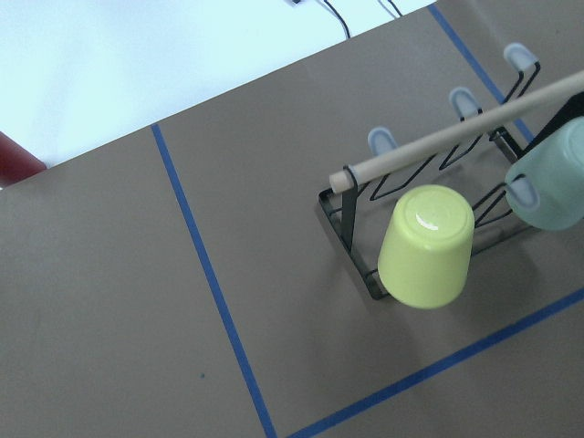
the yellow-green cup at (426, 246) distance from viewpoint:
30.5 centimeters
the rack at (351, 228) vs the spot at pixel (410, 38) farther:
the spot at pixel (410, 38)
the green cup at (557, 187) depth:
34.0 centimeters
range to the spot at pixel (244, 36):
71.2 centimeters
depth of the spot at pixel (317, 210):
49.5 centimeters
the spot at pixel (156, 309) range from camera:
47.2 centimeters
